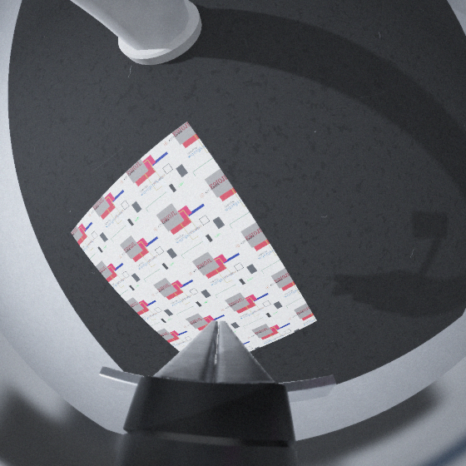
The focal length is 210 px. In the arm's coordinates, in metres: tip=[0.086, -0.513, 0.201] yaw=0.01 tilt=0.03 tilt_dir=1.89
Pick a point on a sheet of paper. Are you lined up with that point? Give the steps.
Sheet of paper: at (190, 250)
Where the gripper would land: (226, 249)
Gap right in the picture ≈ -0.041 m
Gap up in the picture ≈ -0.002 m
Picture right, in the arm's axes = (cos(yaw), sin(yaw)) = (cos(0.01), sin(0.01)) = (1.000, 0.010)
Picture up, in the arm's axes = (-sin(yaw), cos(yaw)) = (-0.010, 1.000)
Move = gap right × picture right + gap up × picture up = -0.041 × (1.000, 0.010) + (-0.002) × (-0.010, 1.000) = (-0.041, -0.002) m
Target = tip + move = (0.086, -0.513) + (-0.041, -0.002) = (0.045, -0.515) m
Length of the move = √((-0.041)² + (-0.002)²) = 0.041 m
Lined up (within 0.02 m)? 0.041 ≥ 0.02, so no
